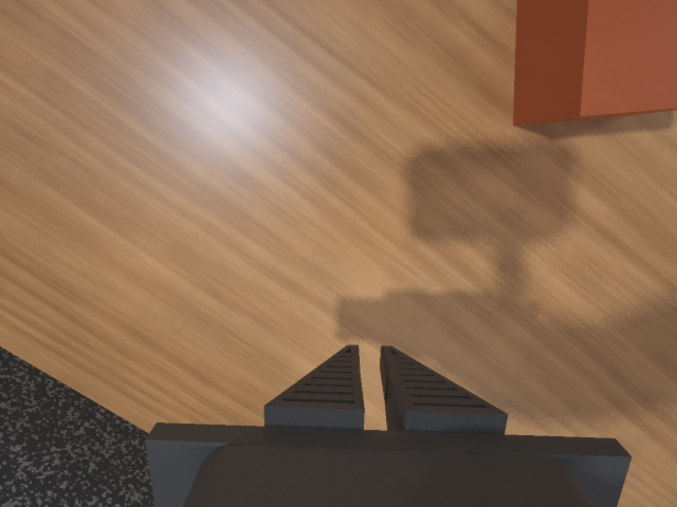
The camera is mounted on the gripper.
For this image, determine the depth of the block at pixel (593, 59). Roughly is fine. Write numbers in words.
One hundred twenty-two millimetres
i need the depth for the surface at (284, 310)
Roughly is fine. Write numbers in words.
Two hundred three millimetres
Taking 300 millimetres as the threshold, is the surface at (109, 71) beyond it from the camera? Answer yes or no.
No
Using depth, how far is the surface at (359, 320) from the surface at (584, 371)? Roughly is fine. Write numbers in words.
One hundred twenty-six millimetres
